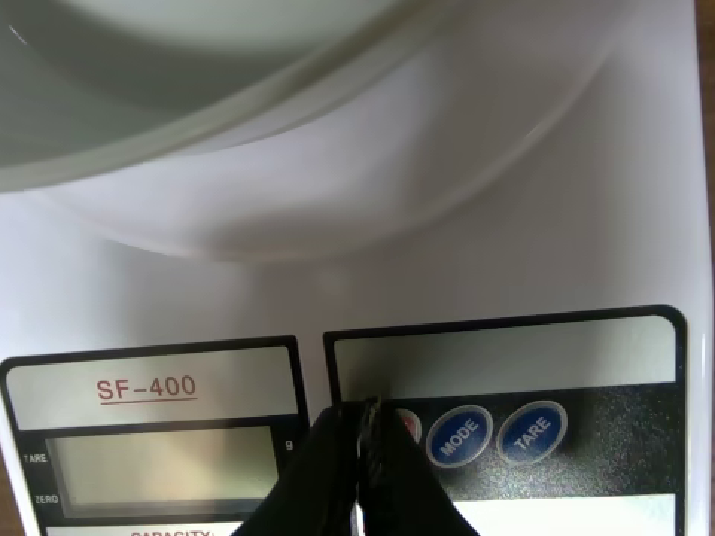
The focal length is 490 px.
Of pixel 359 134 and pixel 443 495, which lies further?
pixel 359 134

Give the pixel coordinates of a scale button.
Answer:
(411, 426)

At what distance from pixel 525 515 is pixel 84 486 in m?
0.097

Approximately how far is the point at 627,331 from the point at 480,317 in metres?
0.027

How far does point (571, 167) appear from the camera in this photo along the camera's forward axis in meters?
0.087

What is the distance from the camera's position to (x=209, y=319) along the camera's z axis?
0.325 ft

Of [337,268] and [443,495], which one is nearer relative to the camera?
[443,495]

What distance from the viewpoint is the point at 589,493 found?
9.7 centimetres

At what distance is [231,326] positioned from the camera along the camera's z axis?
0.324 ft

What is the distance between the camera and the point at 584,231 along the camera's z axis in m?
0.088

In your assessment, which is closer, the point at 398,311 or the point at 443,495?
the point at 443,495

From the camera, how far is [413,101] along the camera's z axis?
8.3cm

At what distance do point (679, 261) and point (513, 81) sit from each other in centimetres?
4.5

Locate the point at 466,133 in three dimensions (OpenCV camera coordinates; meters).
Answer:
(0.019, -0.023, 0.084)

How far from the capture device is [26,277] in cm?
10.3

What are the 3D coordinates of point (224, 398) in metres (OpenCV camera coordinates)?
(-0.028, 0.027, 0.102)

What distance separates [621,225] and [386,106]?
48 millimetres

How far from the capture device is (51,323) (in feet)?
0.338
